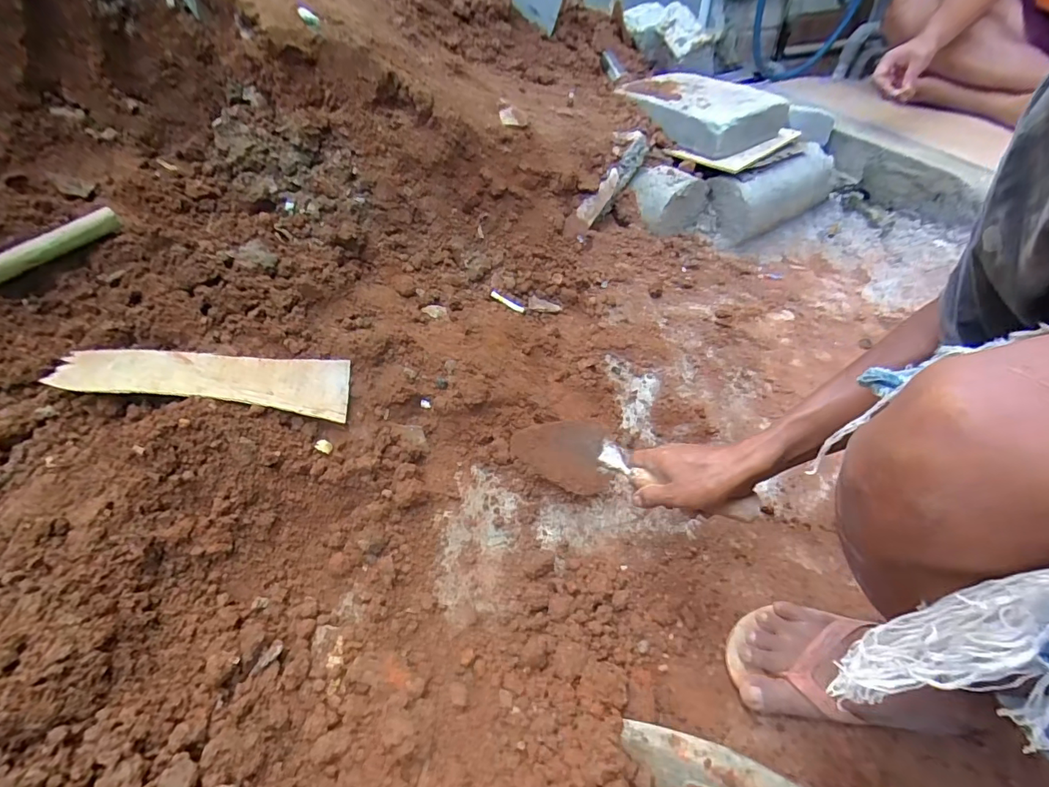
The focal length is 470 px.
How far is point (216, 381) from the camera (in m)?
0.597
